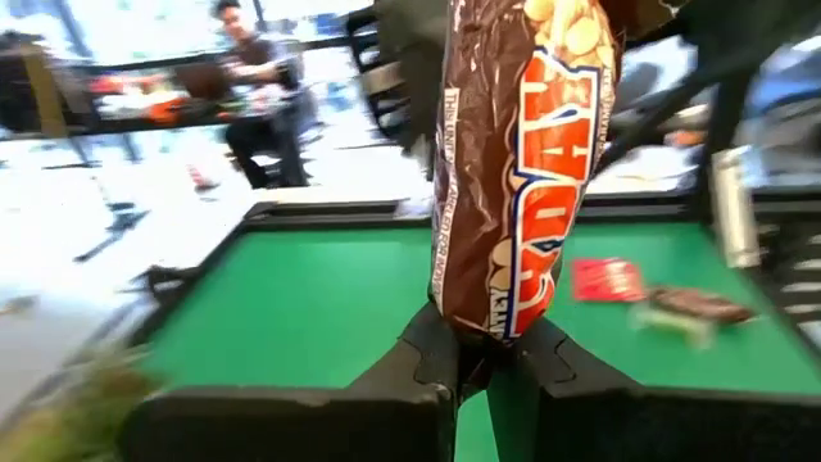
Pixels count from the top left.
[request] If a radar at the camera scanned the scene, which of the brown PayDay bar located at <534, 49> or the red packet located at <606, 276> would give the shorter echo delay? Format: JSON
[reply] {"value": "the brown PayDay bar"}
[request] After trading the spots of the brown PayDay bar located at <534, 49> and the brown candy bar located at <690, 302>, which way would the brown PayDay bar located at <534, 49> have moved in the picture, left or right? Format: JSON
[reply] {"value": "right"}
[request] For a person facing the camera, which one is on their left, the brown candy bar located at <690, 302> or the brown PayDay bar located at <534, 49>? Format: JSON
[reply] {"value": "the brown candy bar"}
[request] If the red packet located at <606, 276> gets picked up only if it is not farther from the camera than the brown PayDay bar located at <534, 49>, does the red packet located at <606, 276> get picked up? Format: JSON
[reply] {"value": "no"}
